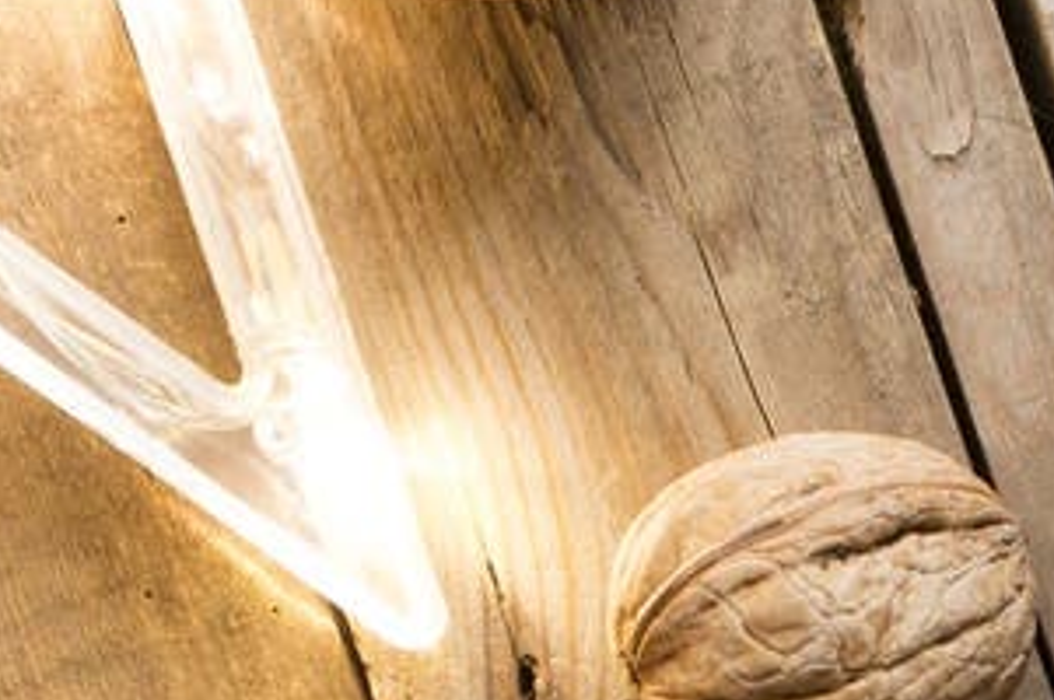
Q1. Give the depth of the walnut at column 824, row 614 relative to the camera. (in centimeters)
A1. 40.8

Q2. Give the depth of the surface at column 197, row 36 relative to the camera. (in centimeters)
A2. 42.1

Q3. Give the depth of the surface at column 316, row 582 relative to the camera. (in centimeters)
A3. 42.4

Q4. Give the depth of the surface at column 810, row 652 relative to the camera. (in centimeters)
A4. 40.9

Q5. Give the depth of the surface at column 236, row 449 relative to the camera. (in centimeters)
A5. 42.0

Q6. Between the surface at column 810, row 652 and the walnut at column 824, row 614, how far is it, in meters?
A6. 0.004

